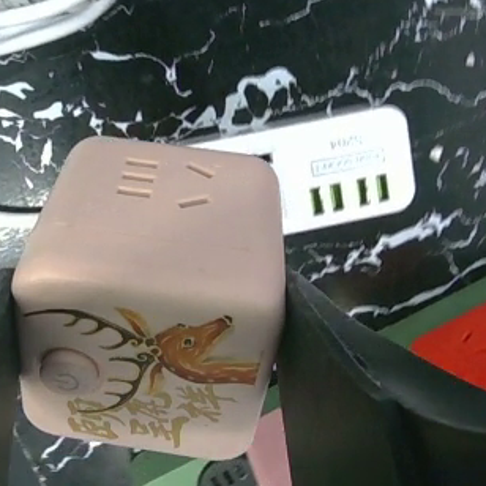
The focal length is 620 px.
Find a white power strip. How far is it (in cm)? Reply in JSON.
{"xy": [344, 164], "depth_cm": 27.9}
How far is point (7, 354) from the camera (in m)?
0.114
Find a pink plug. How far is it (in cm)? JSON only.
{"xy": [267, 453], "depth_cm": 26.8}
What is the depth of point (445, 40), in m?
0.304
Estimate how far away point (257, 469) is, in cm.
26.4
